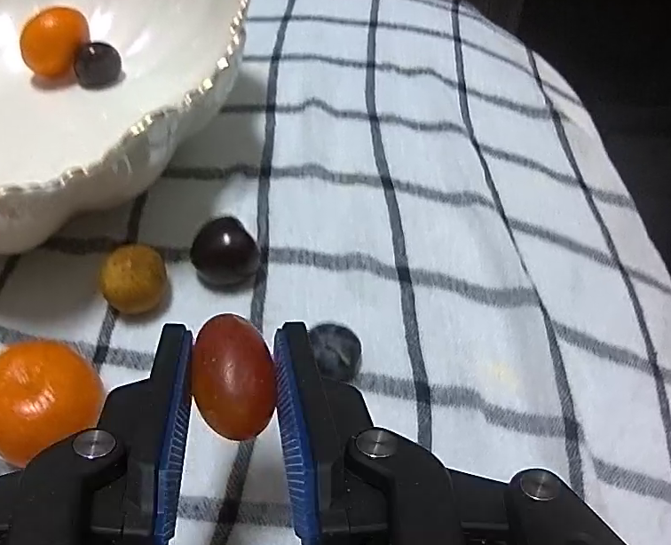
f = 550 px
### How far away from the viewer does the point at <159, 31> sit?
30.2 centimeters

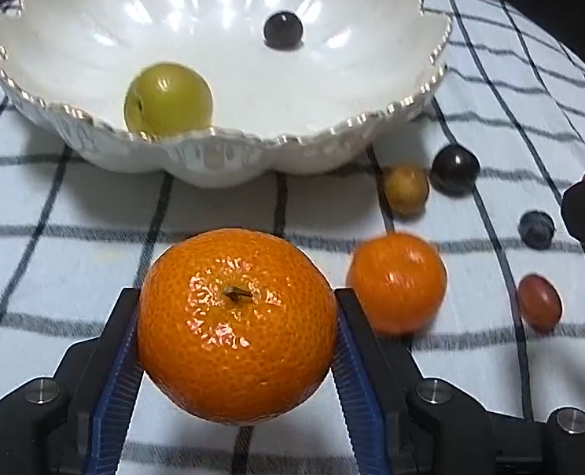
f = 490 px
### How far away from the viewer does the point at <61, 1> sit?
28.7 centimeters

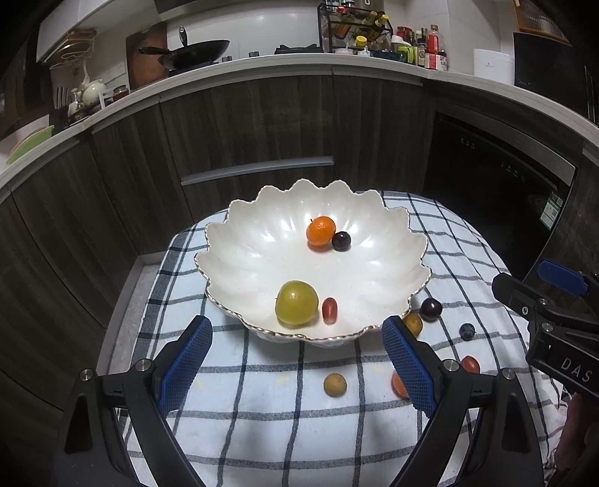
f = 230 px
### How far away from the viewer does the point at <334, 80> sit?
59.0 centimeters

